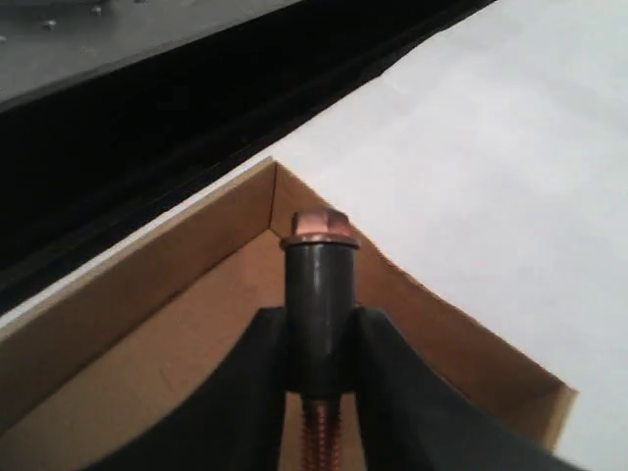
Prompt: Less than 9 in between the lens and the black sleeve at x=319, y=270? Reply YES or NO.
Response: YES

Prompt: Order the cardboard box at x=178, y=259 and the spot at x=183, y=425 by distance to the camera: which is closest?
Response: That's the spot at x=183, y=425.

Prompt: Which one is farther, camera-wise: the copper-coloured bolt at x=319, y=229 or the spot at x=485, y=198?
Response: The spot at x=485, y=198 is more distant.

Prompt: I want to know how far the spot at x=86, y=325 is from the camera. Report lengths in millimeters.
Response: 167 mm or so.

